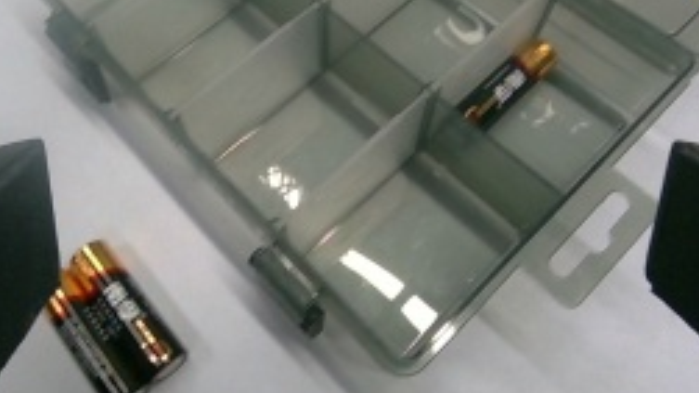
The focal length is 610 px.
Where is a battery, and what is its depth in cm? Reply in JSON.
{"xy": [160, 352], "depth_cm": 18.4}
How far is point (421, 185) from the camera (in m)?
0.212
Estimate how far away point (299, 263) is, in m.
0.164
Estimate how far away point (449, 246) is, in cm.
20.3
